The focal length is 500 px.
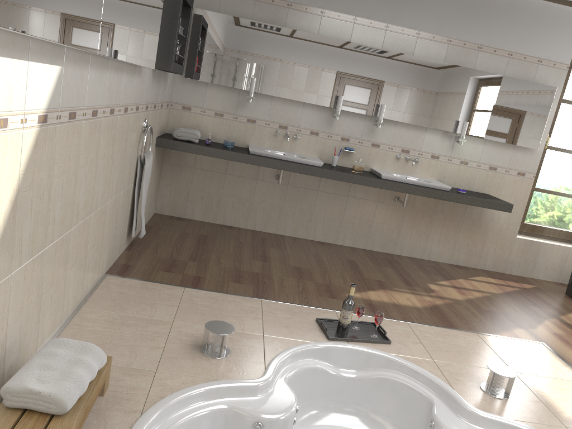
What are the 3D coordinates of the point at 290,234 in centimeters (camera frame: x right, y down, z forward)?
(5, 20, 492)

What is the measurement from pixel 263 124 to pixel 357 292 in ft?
6.11

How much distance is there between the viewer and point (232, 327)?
2.48 meters

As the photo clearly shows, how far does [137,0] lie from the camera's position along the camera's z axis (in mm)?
2440

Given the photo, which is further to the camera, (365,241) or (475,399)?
(365,241)

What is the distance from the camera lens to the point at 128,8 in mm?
2296

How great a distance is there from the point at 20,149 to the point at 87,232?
102 centimetres

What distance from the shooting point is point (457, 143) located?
482 cm

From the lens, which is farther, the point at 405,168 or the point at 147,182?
the point at 405,168

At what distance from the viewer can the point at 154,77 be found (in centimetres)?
360

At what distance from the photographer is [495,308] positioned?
13.2 feet

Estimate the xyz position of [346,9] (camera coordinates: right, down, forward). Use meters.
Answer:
(0.54, -1.85, 4.47)

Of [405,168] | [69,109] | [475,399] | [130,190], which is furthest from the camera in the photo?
[405,168]

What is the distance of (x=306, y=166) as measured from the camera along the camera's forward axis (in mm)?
4269

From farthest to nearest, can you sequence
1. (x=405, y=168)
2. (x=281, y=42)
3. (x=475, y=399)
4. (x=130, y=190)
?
1. (x=405, y=168)
2. (x=281, y=42)
3. (x=130, y=190)
4. (x=475, y=399)

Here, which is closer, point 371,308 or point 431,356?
point 431,356

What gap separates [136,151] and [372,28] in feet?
8.10

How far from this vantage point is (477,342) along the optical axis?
128 inches

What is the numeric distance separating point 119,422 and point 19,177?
954 millimetres

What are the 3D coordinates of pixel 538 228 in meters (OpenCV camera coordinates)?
(2.68, 0.15, 5.26)

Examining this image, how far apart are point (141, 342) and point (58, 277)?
0.50 m

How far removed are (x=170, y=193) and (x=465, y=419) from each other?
329 centimetres

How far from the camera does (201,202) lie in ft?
15.7
